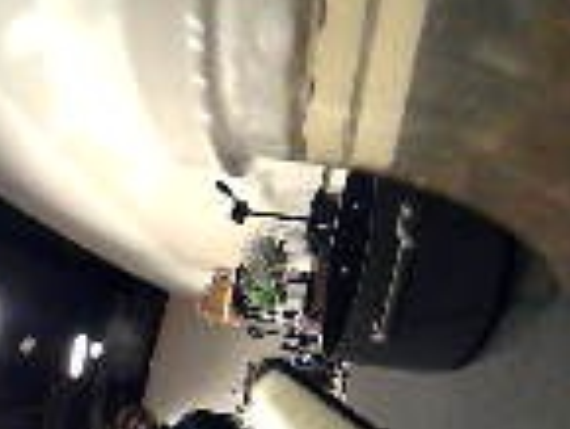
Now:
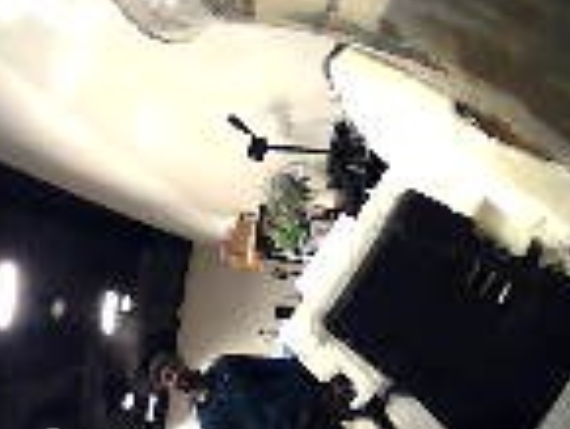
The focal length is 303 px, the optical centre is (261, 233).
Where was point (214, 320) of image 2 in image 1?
[185, 377]
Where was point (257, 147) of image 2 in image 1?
[239, 210]
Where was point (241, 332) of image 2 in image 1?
[214, 391]
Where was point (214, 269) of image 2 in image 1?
[188, 324]
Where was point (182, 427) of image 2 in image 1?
out of view
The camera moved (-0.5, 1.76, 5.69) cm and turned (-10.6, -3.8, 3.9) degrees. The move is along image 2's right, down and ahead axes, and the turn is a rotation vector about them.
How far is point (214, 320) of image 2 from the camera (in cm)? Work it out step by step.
In image 1: (185, 377)
Lens distortion: too large to triangulate
Depth ≈ 643.2 cm
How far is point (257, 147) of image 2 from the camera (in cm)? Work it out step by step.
In image 1: (239, 210)
Lens distortion: small
Without the rotation = (239, 210) rotated by (10.6, 3.8, -3.9) degrees = (255, 153)
Shift in y = 153 - 147 = 6 px, too small to triangulate
Depth ≈ 120.0 cm
